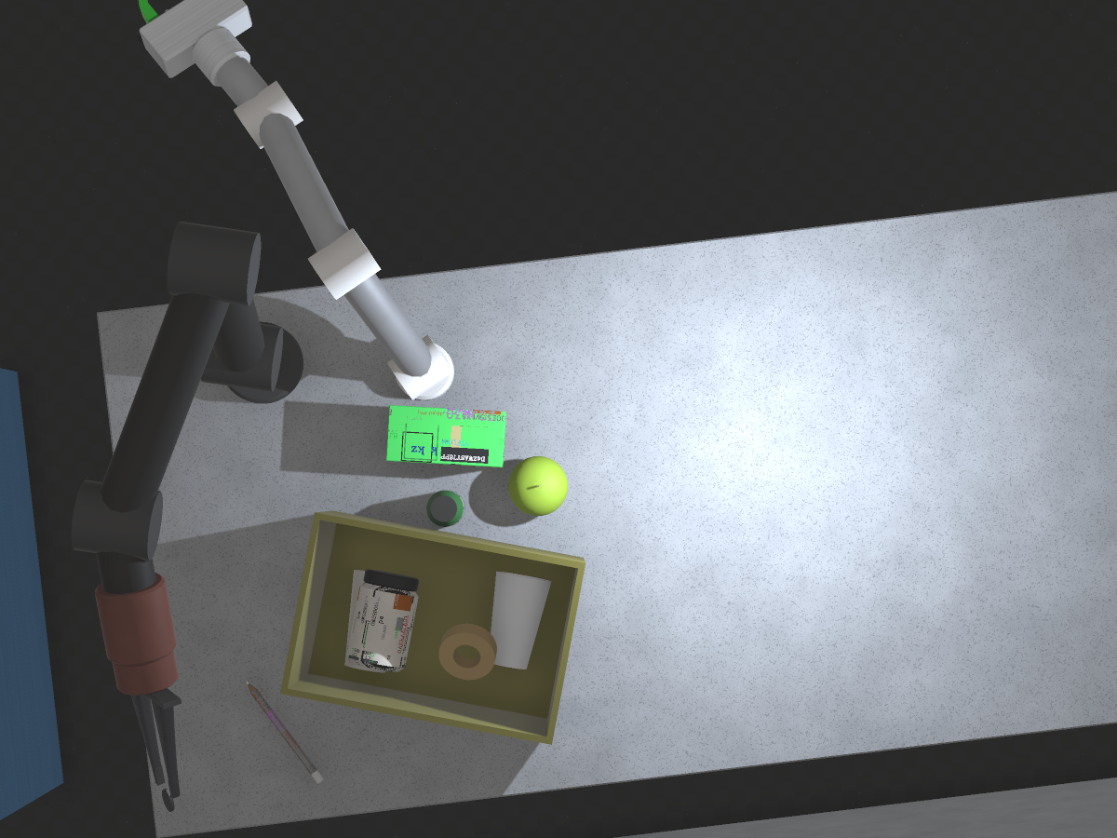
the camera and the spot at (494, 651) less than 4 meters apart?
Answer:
yes
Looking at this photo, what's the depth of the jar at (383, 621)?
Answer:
From the viewpoint of this photo, the jar at (383, 621) is 2.74 meters away.
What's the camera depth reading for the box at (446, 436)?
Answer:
Looking through the camera, the box at (446, 436) is about 2.80 meters away.
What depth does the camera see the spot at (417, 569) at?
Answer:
The depth of the spot at (417, 569) is 2.87 meters.
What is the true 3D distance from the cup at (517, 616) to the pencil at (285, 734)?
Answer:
The segment joining the cup at (517, 616) and the pencil at (285, 734) has a length of 0.31 meters.
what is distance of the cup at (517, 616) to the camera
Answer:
From the lens, the cup at (517, 616) is about 2.81 meters away.
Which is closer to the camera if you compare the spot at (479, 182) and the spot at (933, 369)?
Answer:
In the comparison between the spot at (479, 182) and the spot at (933, 369), the closer to the camera is the spot at (933, 369).
